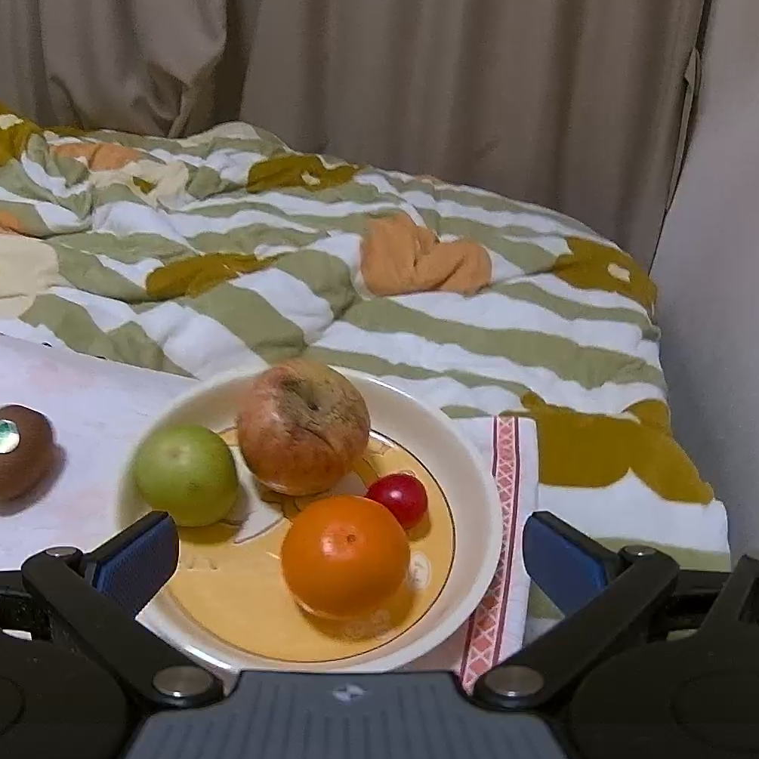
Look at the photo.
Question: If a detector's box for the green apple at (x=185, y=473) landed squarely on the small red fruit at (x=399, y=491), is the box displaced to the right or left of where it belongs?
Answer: right

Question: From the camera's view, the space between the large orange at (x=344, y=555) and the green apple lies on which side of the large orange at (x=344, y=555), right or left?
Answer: left

